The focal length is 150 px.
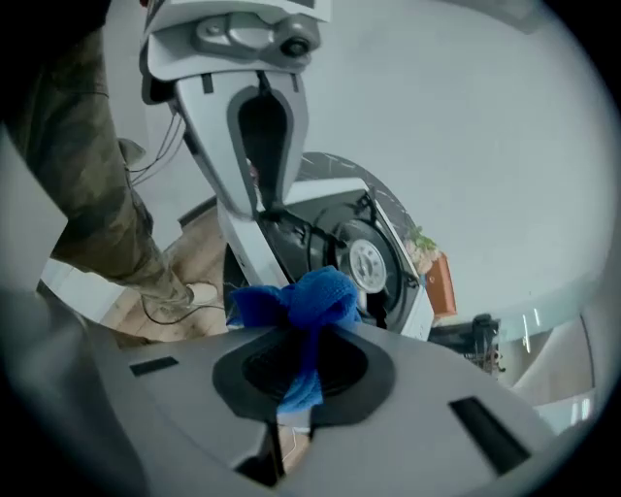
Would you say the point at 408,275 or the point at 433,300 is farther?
the point at 433,300

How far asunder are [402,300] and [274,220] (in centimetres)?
20.7

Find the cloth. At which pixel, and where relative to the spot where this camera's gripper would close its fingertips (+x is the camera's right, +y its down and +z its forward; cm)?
(303, 303), offset (0.2, -1.4, -1.4)

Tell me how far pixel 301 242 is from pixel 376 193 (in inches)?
18.18

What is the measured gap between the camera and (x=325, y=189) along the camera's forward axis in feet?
0.591

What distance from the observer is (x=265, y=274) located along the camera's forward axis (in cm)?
10.8

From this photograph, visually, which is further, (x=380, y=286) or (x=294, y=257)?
(x=380, y=286)

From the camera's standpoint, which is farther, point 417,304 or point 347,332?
point 417,304

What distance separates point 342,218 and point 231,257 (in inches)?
5.74

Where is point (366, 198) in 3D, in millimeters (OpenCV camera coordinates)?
(92, -77, 230)

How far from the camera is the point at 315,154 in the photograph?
36.1 centimetres

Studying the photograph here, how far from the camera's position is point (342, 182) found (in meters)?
0.208

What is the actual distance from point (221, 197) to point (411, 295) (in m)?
0.281

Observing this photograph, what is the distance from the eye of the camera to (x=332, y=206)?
17.5 centimetres

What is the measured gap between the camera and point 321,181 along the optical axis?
0.185 metres

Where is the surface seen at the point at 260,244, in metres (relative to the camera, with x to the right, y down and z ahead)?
(-0.040, 0.000, 0.114)

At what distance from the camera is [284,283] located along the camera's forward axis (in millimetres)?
112

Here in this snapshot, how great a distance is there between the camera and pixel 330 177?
355 millimetres
